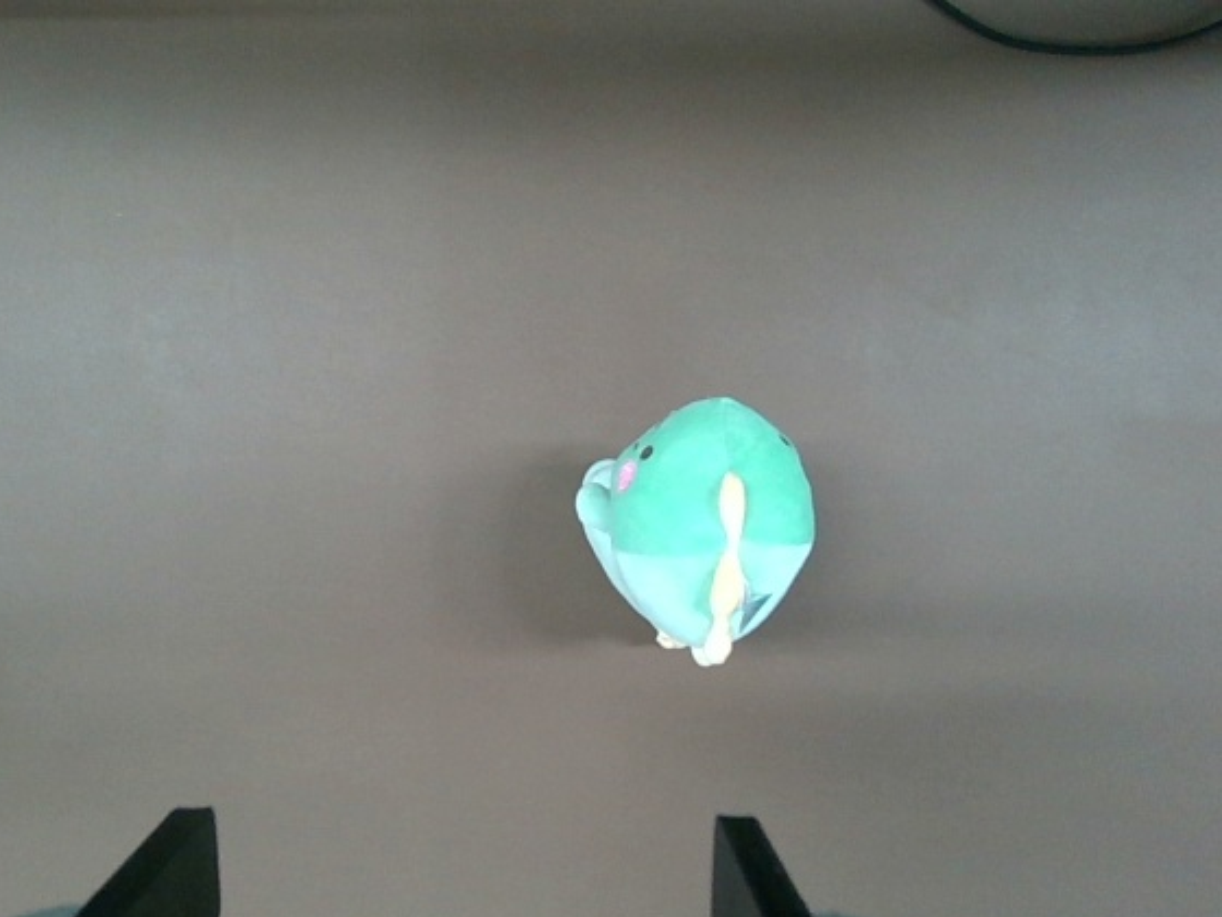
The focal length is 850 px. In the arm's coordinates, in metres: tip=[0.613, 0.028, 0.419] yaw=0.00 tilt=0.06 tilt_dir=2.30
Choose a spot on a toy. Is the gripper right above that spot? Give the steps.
Toy: at (701, 518)
Where the gripper would land: (532, 570)
Offset right in the image ≈ 0.085 m
Offset up in the image ≈ 0.046 m
Image right, in the arm's axes = (cos(yaw), sin(yaw)) = (cos(0.00), sin(0.00)) = (1.000, 0.000)
Image up, in the arm's axes = (-sin(yaw), cos(yaw)) = (0.000, 1.000)
Move = offset right × image right + offset up × image up = 0.085 × (1.000, 0.000) + 0.046 × (0.000, 1.000) = (0.085, 0.046) m
Goal = tip + move = (0.613, 0.028) + (0.085, 0.046) = (0.698, 0.074) m
Distance to move = √(0.085² + 0.046²) = 0.097 m
Lined up (within 0.02 m)? 0.097 ≥ 0.02, so no
